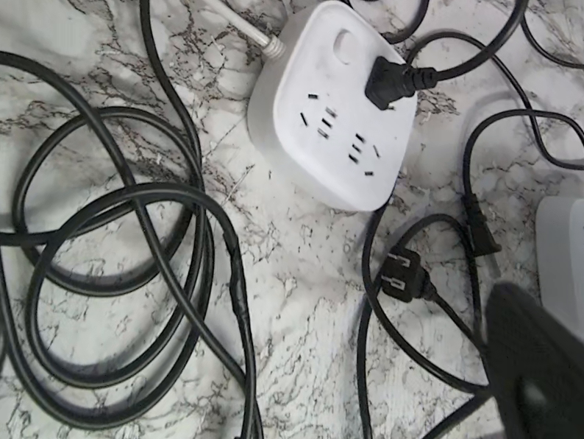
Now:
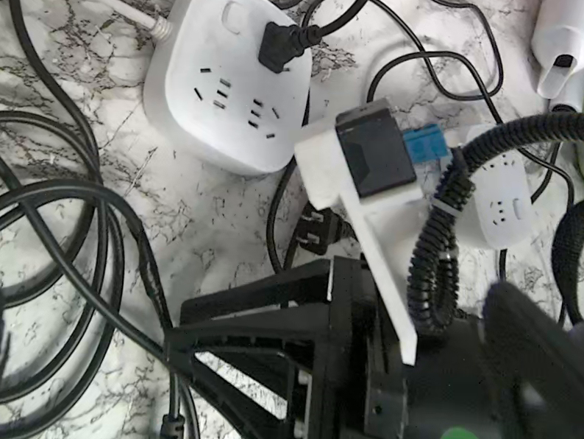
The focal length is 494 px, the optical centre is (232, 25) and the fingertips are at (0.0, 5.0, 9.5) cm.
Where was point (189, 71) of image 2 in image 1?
[297, 95]
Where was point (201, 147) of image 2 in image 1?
[299, 173]
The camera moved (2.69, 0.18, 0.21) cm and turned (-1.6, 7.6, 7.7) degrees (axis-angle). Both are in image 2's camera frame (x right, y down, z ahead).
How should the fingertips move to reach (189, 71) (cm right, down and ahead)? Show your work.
Same point in image 1: (297, 95)
Lens distortion: small
Corrected for the turn = (297, 95) rotated by (1.6, -7.6, -7.7) degrees = (239, 76)
Disparity in x = 239 - 189 = 50 px
Pixels from centre = 239 - 232 = 7 px
Depth = (focal length * move right - pixels from centre * move ahead) / disparity = (494 * 2.69 - 7 * 0.21) / 50 = (1328.86 - 1.47) / 50 = 1327.39 / 50 = 26.5 cm
Right of the camera ~ -2.3 cm
Down from the camera ~ 2.3 cm
Offset = (right, down, depth) - fingertips = (-2.3, 2.3, 26.5) - (0.0, 5.0, 9.5) = (-2.3, -2.7, 17.0) cm
If I closed now, would that point be between the fingertips? no
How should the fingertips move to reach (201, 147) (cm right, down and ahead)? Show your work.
Same point in image 1: (299, 173)
Lens distortion: small
Corrected for the turn = (299, 173) rotated by (1.6, -7.6, -7.7) degrees = (251, 151)
Disparity in x = 251 - 201 = 50 px
Pixels from centre = 251 - 232 = 19 px
Depth = (focal length * move right - pixels from centre * move ahead) / disparity = (494 * 2.69 - 19 * 0.21) / 50 = (1328.86 - 3.99) / 50 = 1324.87 / 50 = 26.5 cm
Right of the camera ~ -1.7 cm
Down from the camera ~ 6.1 cm
Offset = (right, down, depth) - fingertips = (-1.7, 6.1, 26.5) - (0.0, 5.0, 9.5) = (-1.7, 1.1, 17.0) cm
If I closed now, would that point be between the fingertips? no
